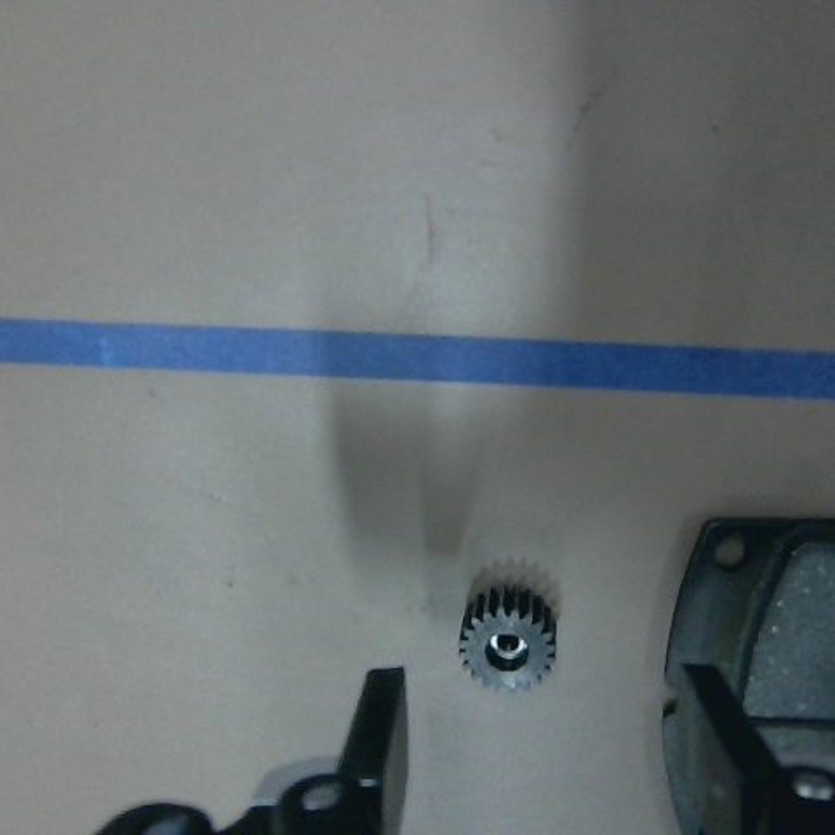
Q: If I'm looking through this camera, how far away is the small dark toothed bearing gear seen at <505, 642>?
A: Roughly 18.2 centimeters
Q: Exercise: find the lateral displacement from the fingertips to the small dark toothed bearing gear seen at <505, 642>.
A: Left by 0.6 centimeters
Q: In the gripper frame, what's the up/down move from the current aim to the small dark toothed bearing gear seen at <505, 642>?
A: Up by 0.5 centimeters
